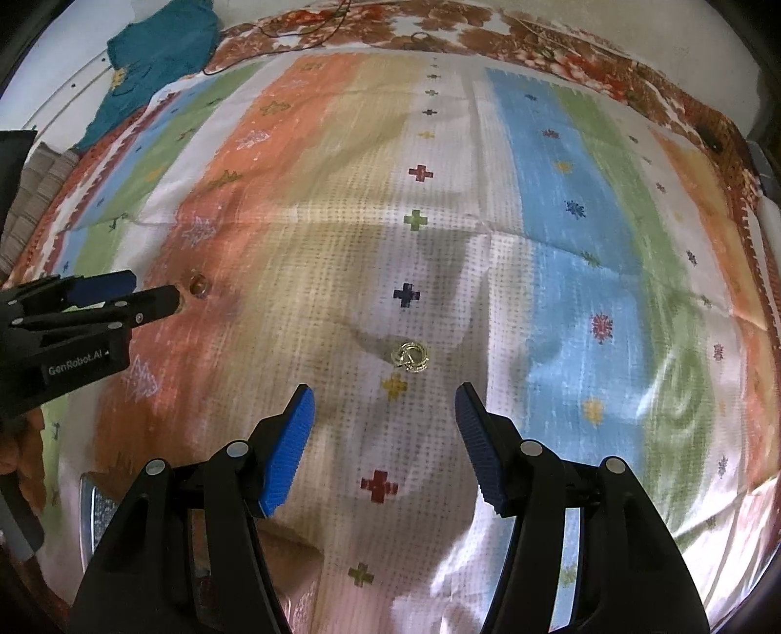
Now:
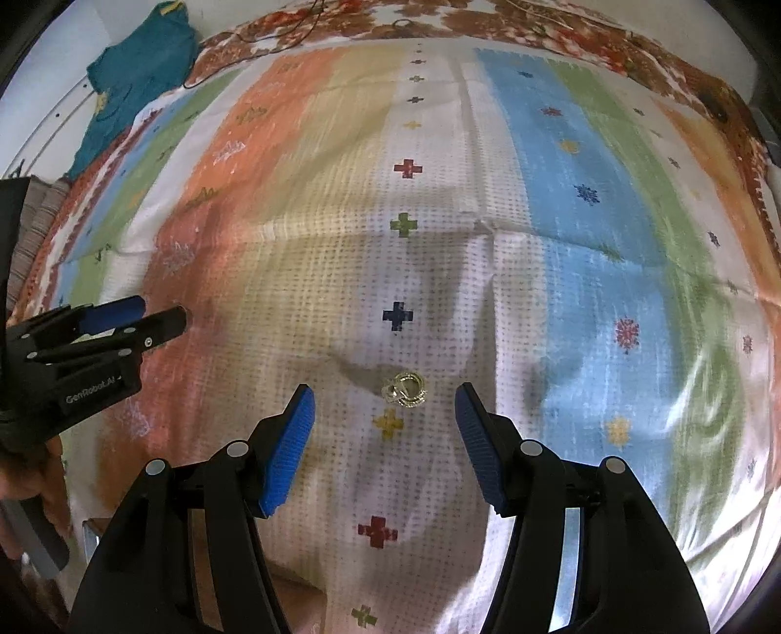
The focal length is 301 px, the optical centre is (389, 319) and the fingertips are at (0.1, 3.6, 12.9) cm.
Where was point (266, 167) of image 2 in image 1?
[290, 157]
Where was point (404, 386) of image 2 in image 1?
[409, 354]
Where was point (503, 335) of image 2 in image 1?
[495, 317]
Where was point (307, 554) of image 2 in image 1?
[309, 511]
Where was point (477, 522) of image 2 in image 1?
[469, 477]
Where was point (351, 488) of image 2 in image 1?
[357, 443]
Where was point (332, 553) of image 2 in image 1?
[333, 509]
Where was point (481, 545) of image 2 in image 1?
[473, 499]
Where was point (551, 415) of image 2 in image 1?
[534, 388]
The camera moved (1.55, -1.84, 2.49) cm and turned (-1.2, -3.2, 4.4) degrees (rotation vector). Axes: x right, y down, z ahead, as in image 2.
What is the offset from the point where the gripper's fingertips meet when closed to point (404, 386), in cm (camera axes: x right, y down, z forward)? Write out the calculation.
Match in image 1: (409, 354)
Lens distortion: small
Corrected for the turn = (409, 354) rotated by (1.2, 3.2, -4.4) degrees = (428, 346)
Disparity in y = 346 - 386 = -40 px
Pixels from centre = 346 - 319 = 27 px
Depth = (focal length * move down - pixels from centre * move ahead) / disparity = (301 * (-1.84) - 27 * 2.49) / (-40) = (-553.84 - 67.23) / (-40) = -621.07 / (-40) = 15.5 cm
Right of the camera = (x - centre x) * depth / focal length = (404 - 389) * 15.5 / 301 = 0.8 cm
Down from the camera = (y - centre y) * depth / focal length = (386 - 319) * 15.5 / 301 = 3.5 cm
Offset = (right, down, depth) - fingertips = (0.8, 3.5, 15.5) - (0.1, 3.6, 12.9) = (0.7, -0.1, 2.6) cm
Between the fingers? no
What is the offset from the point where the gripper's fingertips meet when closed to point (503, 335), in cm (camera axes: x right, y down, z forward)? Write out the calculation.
Match in image 1: (495, 317)
Lens distortion: small
Corrected for the turn = (495, 317) rotated by (1.2, 3.2, -4.4) degrees = (514, 302)
Disparity in y = 302 - 335 = -33 px
Pixels from centre = 302 - 319 = -17 px
Depth = (focal length * move down - pixels from centre * move ahead) / disparity = (301 * (-1.84) - (-17) * 2.49) / (-33) = (-553.84 - (-42.33)) / (-33) = -511.51 / (-33) = 15.5 cm
Right of the camera: about 6.2 cm
Down from the camera: about 0.9 cm
Offset = (right, down, depth) - fingertips = (6.2, 0.9, 15.5) - (0.1, 3.6, 12.9) = (6.1, -2.7, 2.6) cm
Between the fingers? no
